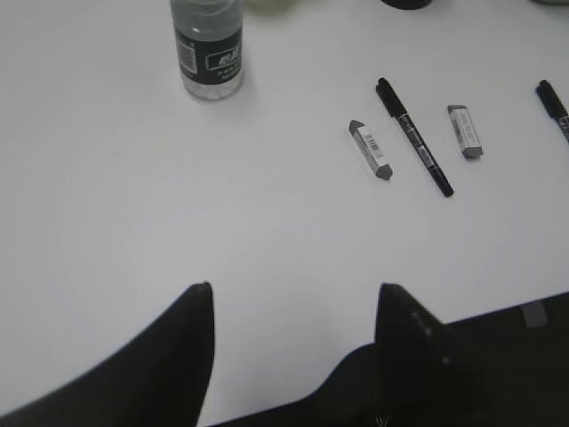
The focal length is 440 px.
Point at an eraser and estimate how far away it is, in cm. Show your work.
Location: (371, 149)
Edge pixels: (353, 120), (388, 178)
Size in pixels = √((388 − 353)² + (178 − 120)²) = 68 px
Actual size ≈ 6.4 cm
Distance = focal length × actual size ÷ size in pixels = 440 × 6.4 ÷ 68 = 41.4 cm
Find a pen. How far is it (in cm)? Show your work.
Location: (413, 136)
Edge pixels: (378, 80), (450, 196)
Size in pixels = √((450 − 378)² + (196 − 80)²) = 137 px
Actual size ≈ 13.8 cm
Distance = focal length × actual size ÷ size in pixels = 440 × 13.8 ÷ 137 = 44.3 cm
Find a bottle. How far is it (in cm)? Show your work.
Location: (207, 50)
Edge pixels: (177, 50), (242, 49)
Size in pixels = √((242 − 177)² + (50 − 49)²) = 65 px
Actual size ≈ 5.6 cm
Distance = focal length × actual size ÷ size in pixels = 440 × 5.6 ÷ 65 = 37.9 cm
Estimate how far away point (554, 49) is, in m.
0.50
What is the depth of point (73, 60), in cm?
43.0
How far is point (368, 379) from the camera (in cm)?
32.6
